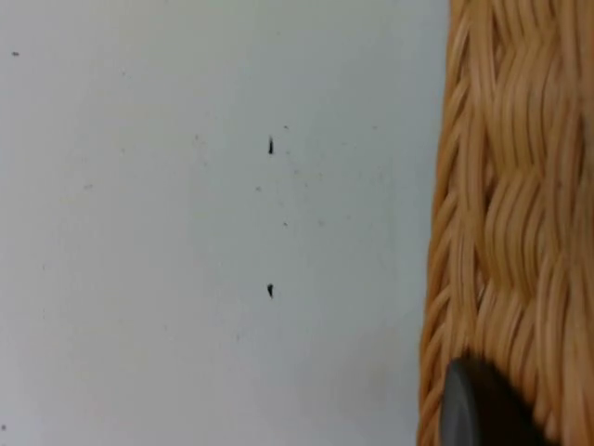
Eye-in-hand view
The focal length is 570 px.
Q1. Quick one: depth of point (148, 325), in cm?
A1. About 19.3 centimeters

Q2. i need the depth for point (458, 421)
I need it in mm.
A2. About 105 millimeters

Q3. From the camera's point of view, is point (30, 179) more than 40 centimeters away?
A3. No

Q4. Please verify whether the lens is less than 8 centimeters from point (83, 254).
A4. No

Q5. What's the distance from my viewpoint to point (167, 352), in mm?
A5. About 196 millimeters

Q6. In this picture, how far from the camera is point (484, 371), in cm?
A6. About 10.9 centimeters

